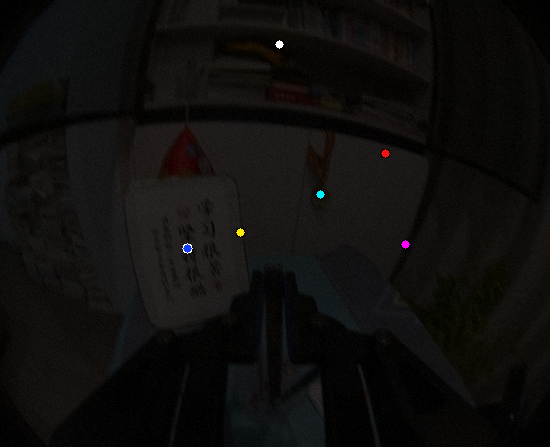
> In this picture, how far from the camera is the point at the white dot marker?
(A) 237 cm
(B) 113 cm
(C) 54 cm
C
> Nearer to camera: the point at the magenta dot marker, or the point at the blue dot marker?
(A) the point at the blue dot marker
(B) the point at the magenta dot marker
A
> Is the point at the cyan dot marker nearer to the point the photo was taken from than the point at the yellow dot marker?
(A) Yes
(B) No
B
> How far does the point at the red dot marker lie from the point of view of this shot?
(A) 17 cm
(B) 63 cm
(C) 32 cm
B
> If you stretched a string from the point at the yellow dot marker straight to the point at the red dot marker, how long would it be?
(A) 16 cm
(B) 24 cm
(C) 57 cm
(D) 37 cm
C
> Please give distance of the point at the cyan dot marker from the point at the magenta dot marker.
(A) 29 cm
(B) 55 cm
B
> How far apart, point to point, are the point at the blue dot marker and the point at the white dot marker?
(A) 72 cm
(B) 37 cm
A
